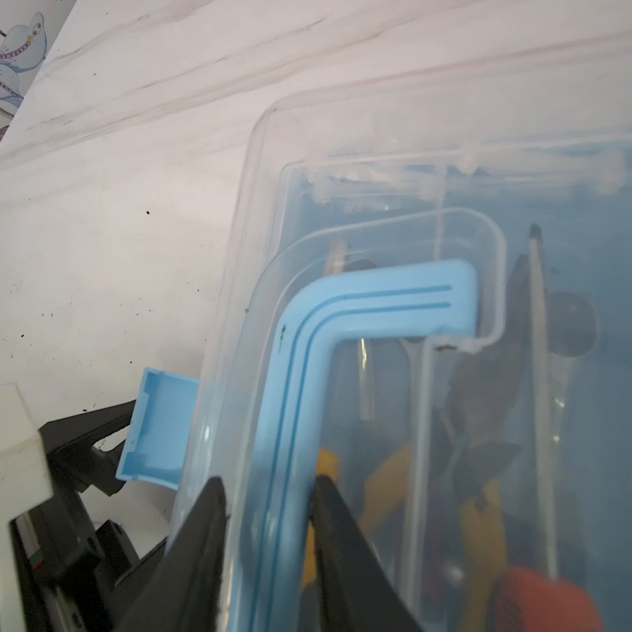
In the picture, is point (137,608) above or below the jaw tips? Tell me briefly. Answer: Point (137,608) appears below the jaw tips in the picture.
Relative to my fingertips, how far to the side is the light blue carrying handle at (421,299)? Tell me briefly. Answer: 42 mm right, more or less.
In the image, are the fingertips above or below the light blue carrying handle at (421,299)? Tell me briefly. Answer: The fingertips appear below the light blue carrying handle at (421,299) in the image.
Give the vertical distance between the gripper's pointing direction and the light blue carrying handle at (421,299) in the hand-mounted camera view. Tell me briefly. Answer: 46 mm up relative to the gripper axis.
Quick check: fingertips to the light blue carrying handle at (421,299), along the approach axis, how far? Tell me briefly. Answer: About 21 mm.
